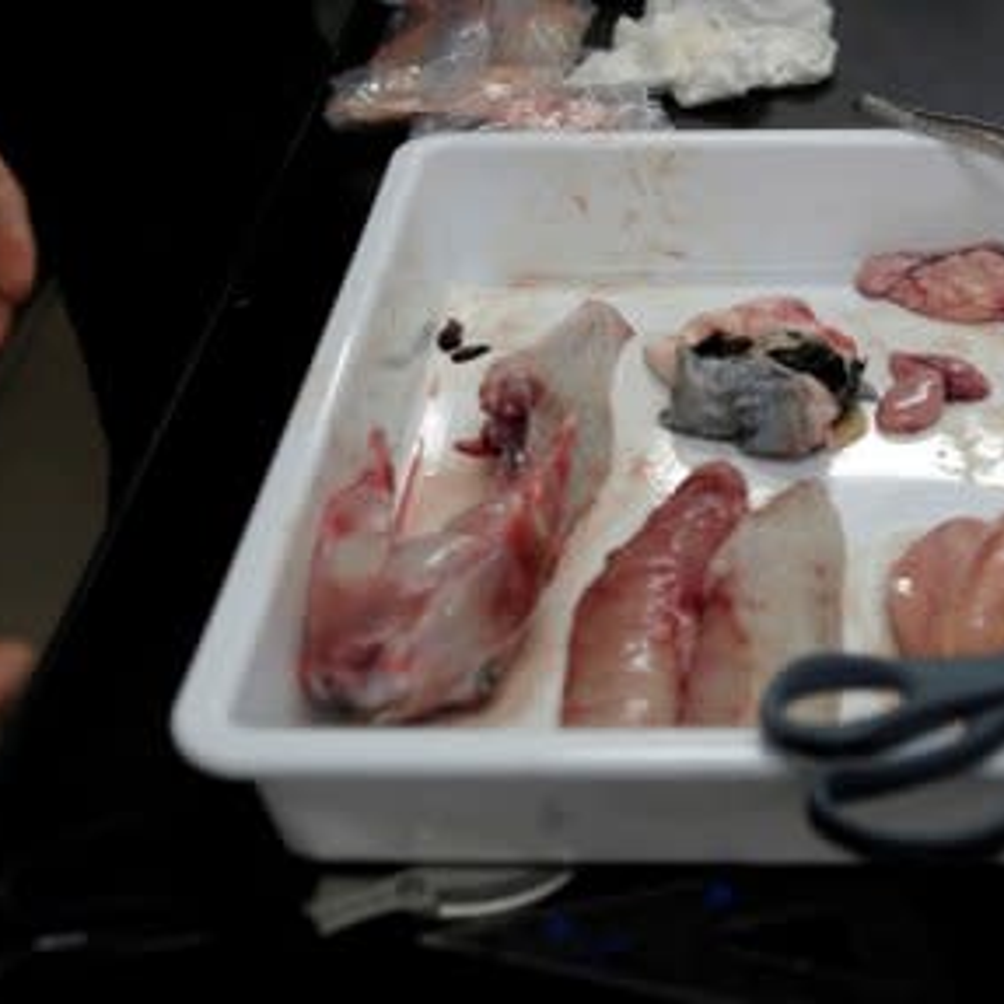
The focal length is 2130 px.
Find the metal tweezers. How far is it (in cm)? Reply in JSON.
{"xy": [988, 138], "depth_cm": 99.1}
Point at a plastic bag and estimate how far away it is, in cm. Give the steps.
Pixel: (547, 110)
Edge pixels: (418, 124), (662, 110)
Size in the image = sqrt((662 - 418)^2 + (124 - 110)^2) = 244 px
True size ≈ 12.6 cm
Depth = focal length * true size / size in the image = 2130 * 12.6 / 244 = 110.0 cm
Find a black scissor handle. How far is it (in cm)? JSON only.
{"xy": [974, 746], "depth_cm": 67.7}
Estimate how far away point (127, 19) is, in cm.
105.8
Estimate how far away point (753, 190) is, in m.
1.021
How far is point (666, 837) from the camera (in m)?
0.733
